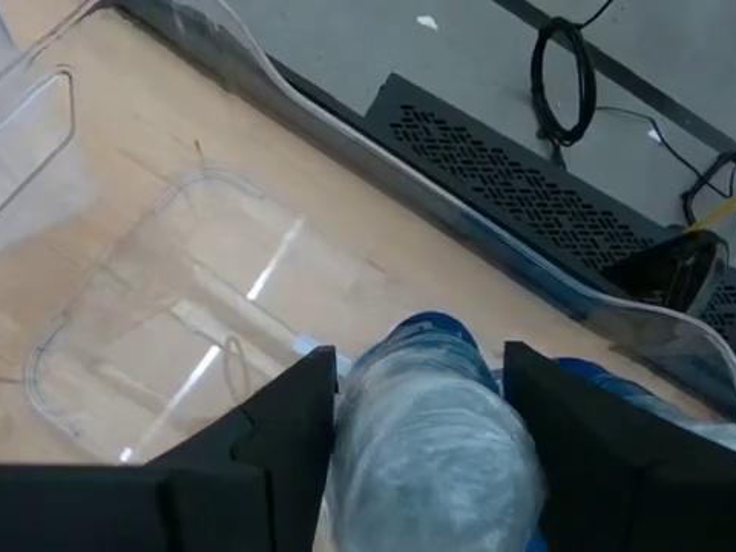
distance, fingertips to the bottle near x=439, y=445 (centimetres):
3.9
